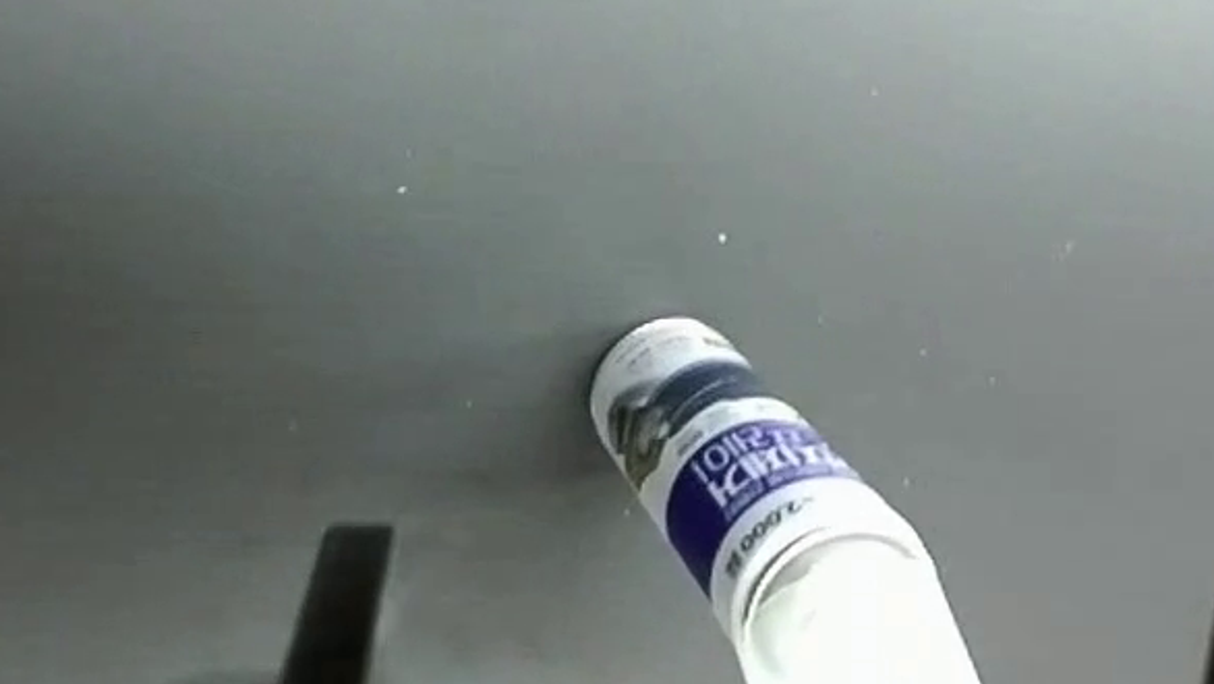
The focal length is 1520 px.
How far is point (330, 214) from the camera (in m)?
0.528
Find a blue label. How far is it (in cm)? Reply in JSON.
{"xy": [763, 454], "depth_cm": 46.4}
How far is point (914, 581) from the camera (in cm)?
42.4
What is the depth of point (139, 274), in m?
0.522
